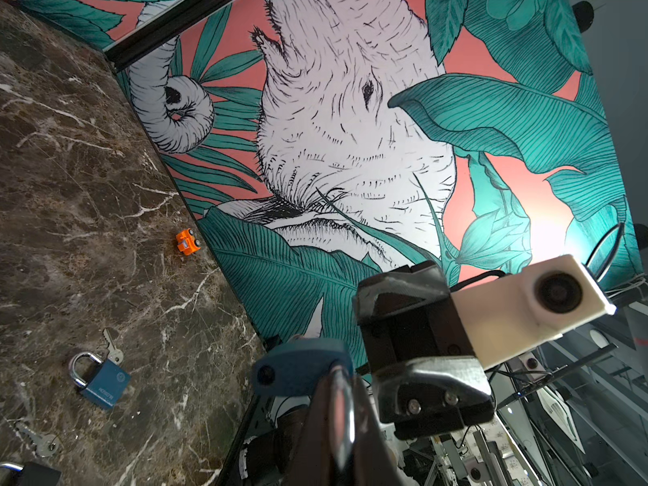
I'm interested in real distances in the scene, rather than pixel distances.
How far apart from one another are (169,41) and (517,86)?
0.799 metres

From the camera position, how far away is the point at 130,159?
1.695ft

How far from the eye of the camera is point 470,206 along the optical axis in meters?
0.645

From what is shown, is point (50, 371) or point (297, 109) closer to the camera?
point (50, 371)

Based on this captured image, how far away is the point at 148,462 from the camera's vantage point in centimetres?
33.4

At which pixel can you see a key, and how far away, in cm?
(111,351), 34.6 cm

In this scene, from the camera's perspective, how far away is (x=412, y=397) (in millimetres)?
158

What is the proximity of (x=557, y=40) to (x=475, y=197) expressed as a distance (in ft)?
1.156

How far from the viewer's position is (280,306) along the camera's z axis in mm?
740

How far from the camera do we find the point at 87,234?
38.0 centimetres

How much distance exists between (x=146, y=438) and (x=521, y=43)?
0.929m

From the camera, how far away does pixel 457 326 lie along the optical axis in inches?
6.78

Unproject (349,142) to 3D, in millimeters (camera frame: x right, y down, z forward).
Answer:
(62, -225, 644)

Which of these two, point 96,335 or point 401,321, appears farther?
point 96,335

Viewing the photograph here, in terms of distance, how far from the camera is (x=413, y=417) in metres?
0.164

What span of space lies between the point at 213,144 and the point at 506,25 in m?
0.712

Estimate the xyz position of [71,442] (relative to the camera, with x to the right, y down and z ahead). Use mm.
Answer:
(-239, 178, 280)

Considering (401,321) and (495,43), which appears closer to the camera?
(401,321)
